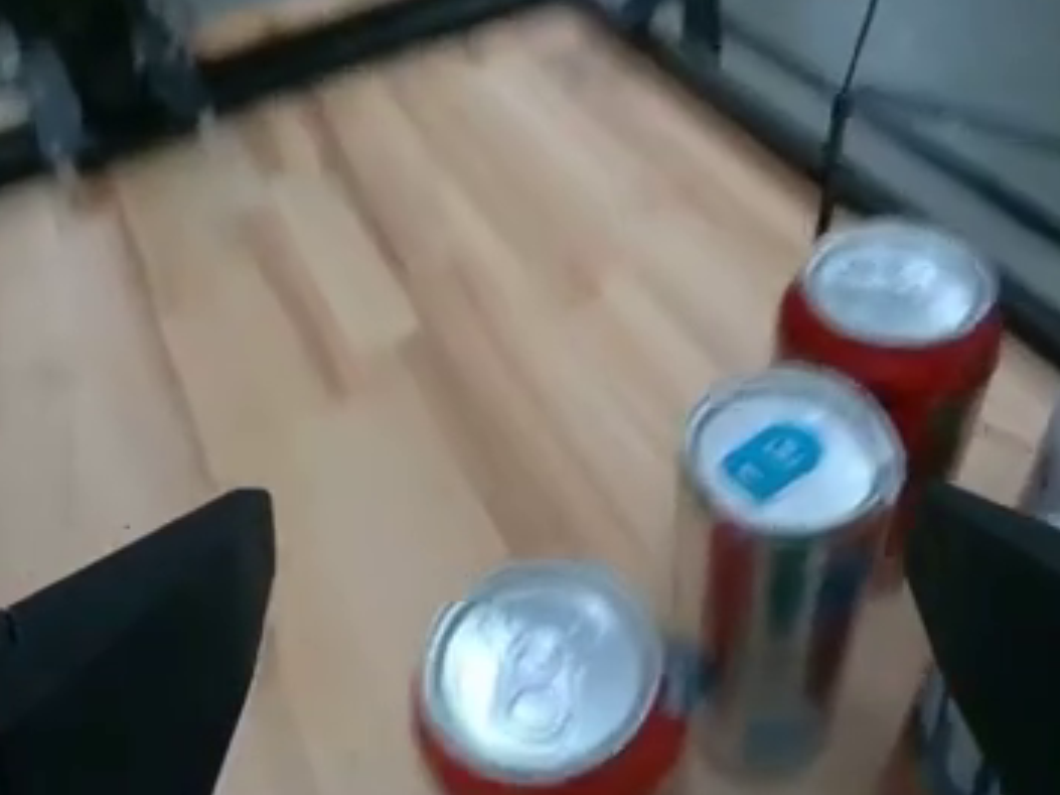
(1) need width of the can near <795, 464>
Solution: 4.5 cm
